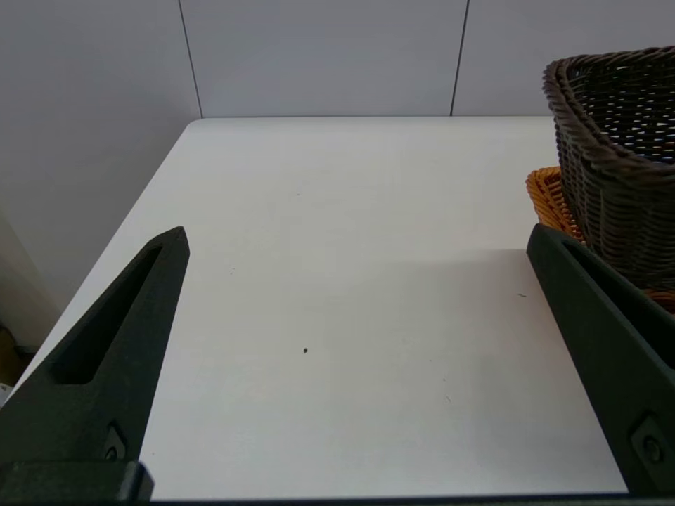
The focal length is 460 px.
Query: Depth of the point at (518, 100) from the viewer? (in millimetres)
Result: 706 mm.
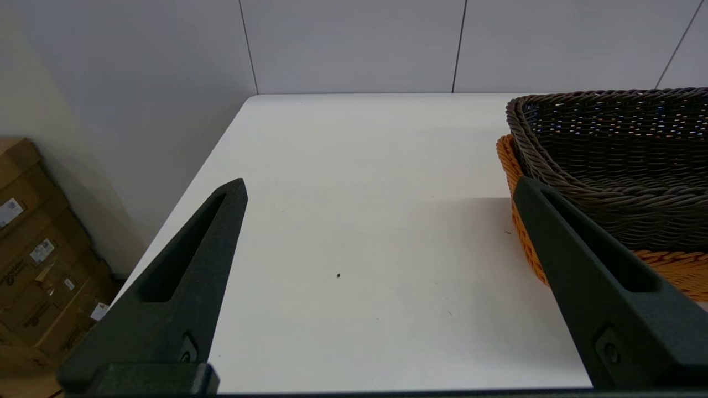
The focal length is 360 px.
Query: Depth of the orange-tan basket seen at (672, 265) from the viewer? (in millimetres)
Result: 265 mm.
